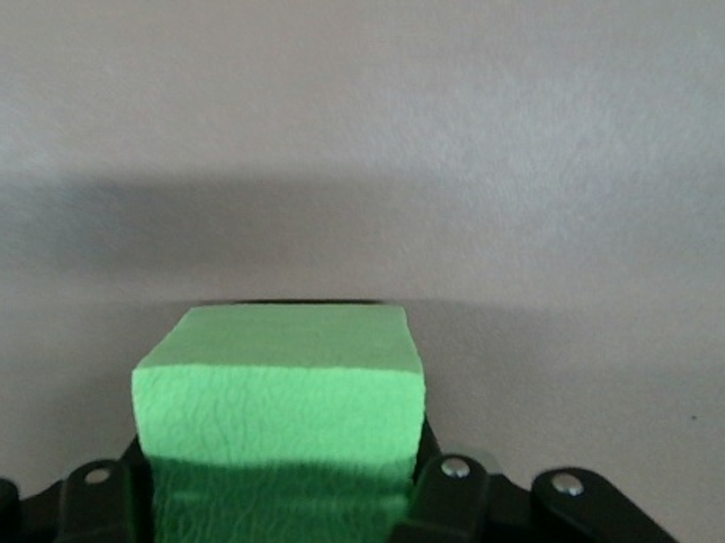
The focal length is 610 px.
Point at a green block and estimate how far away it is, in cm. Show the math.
Position in the image: (277, 413)
Edges: (140, 434), (418, 434)
Apparent span = 418 - 140 = 278 px
True span ≈ 5.8 cm
Depth = focal length × true span / apparent span = 610 × 5.8 / 278 = 12.7 cm
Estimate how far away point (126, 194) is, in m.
0.19
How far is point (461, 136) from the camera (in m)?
0.19
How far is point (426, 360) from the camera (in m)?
0.19
